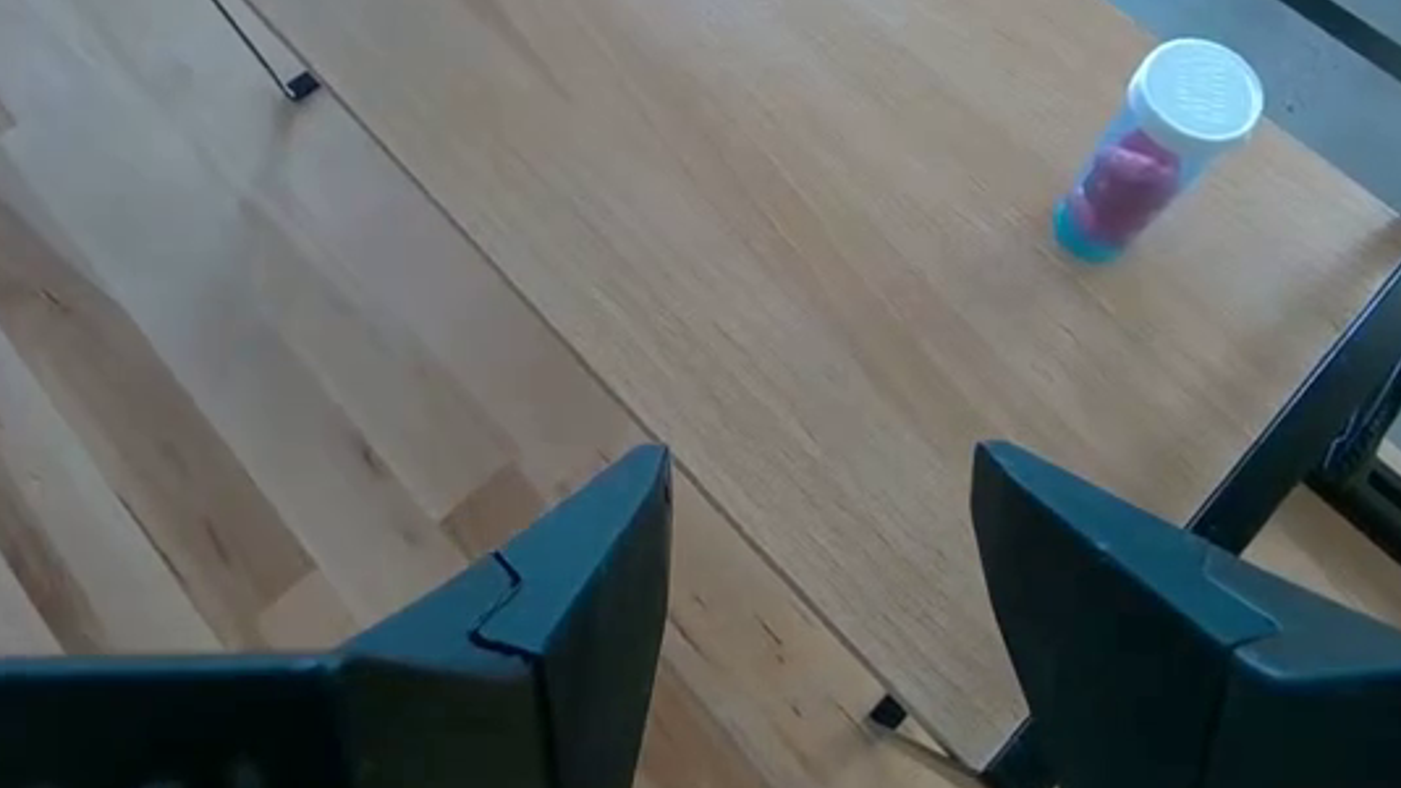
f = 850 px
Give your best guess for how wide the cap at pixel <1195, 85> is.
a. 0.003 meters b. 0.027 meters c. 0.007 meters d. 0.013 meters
b.
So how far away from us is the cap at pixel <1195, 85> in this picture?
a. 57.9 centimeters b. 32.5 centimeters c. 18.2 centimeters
c.
